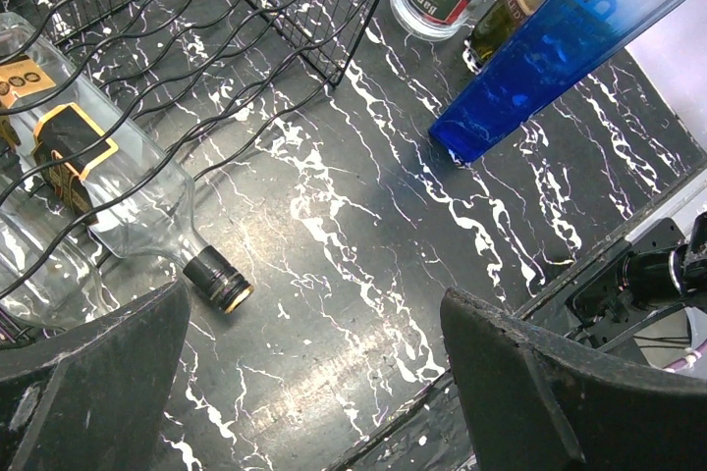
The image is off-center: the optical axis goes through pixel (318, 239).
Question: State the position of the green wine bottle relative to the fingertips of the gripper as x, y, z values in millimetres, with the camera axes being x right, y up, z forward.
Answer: (204, 254, 306)

